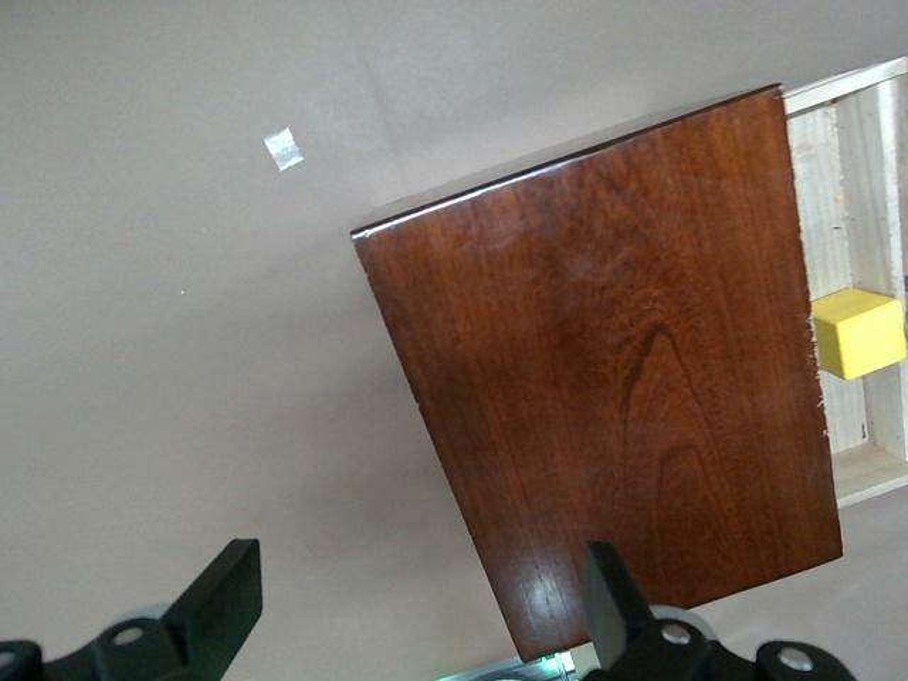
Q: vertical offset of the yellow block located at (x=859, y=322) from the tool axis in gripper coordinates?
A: up by 59 mm
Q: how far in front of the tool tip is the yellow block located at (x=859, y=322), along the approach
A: 235 mm
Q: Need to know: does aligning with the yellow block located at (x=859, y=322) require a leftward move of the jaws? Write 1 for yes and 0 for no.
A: 0
